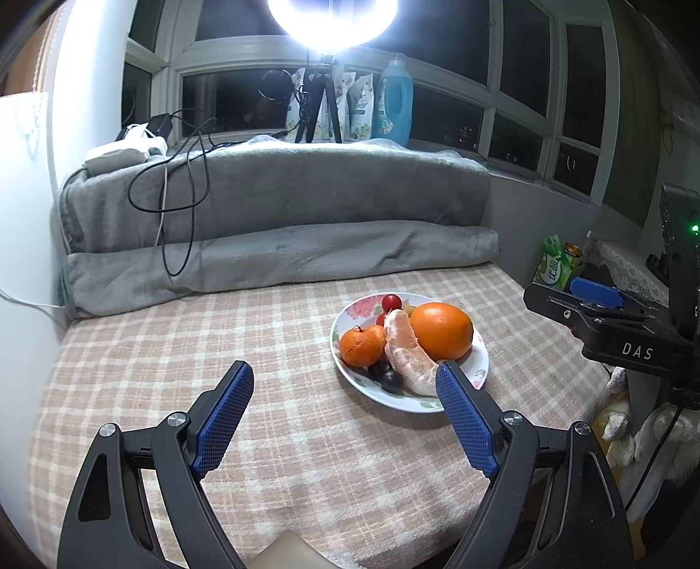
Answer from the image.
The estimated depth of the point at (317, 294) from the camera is 15 inches.
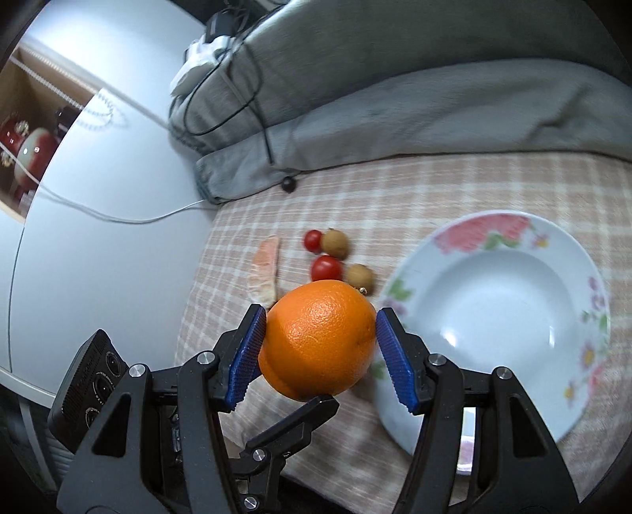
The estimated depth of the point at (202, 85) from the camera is 11 inches.
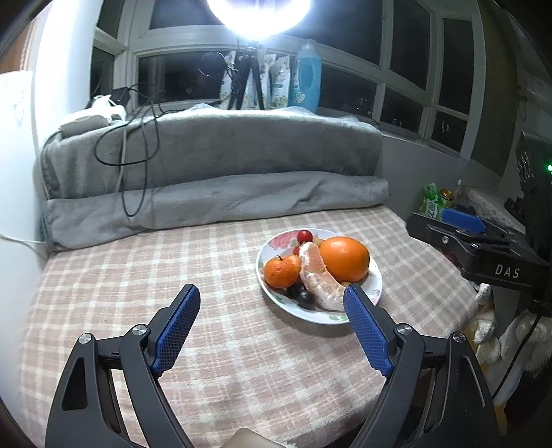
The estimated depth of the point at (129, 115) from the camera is 31 inches.
